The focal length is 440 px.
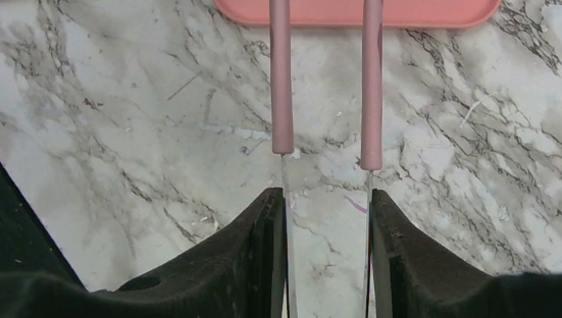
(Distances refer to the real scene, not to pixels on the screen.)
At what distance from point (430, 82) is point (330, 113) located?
0.080m

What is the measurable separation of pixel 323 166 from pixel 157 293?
264 mm

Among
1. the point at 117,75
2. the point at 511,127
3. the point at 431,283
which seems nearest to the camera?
the point at 431,283

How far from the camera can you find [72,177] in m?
0.342

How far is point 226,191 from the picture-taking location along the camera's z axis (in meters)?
0.332

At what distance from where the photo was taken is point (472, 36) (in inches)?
12.63

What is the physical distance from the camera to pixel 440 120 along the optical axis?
12.59 inches

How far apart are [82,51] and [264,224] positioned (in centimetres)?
29.3

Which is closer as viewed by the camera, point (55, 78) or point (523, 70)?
point (523, 70)

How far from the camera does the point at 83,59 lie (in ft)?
1.137

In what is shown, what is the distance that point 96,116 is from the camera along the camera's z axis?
0.343 meters

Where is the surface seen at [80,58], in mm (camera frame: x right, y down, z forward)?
(-147, -75, 347)

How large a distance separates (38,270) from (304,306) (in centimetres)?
18.9

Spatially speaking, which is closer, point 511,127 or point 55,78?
point 511,127

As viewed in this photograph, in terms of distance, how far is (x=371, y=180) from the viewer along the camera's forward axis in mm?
319

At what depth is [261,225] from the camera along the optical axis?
0.108 m

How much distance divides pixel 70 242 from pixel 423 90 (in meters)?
0.279

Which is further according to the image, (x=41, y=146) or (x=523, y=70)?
(x=41, y=146)

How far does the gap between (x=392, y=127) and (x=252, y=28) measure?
129mm

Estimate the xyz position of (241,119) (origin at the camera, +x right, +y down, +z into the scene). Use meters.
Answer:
(-0.028, -0.029, 0.334)

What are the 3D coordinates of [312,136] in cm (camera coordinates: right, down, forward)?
(2.4, -1.7, 32.8)

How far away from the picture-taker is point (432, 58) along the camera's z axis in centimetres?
32.3

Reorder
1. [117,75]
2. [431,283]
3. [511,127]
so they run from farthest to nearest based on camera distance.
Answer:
[117,75] > [511,127] > [431,283]
